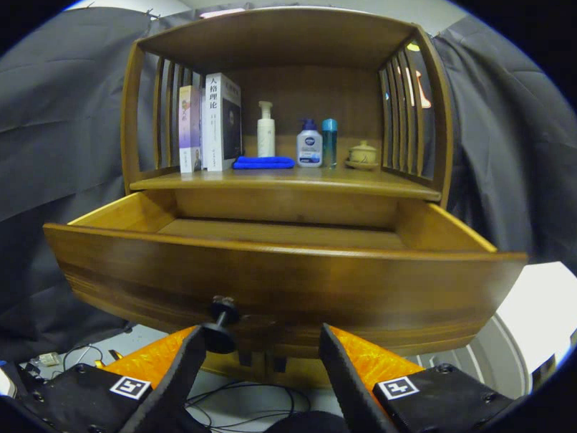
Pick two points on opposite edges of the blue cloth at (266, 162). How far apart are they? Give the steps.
True size: about 13.9 cm
Edges: (233, 162), (295, 162)
Apparent size = 295 - 233 = 62 px
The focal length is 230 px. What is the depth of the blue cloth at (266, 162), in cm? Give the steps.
Distance from the camera = focal length * true size / apparent size = 230 * 13.9 / 62 = 51.6 cm
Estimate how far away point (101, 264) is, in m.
0.182
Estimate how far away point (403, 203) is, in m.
0.391
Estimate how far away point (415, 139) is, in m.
0.347
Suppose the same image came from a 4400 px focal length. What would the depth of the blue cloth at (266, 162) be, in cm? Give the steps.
Distance from the camera = focal length * true size / apparent size = 4400 * 13.9 / 62 = 986.5 cm
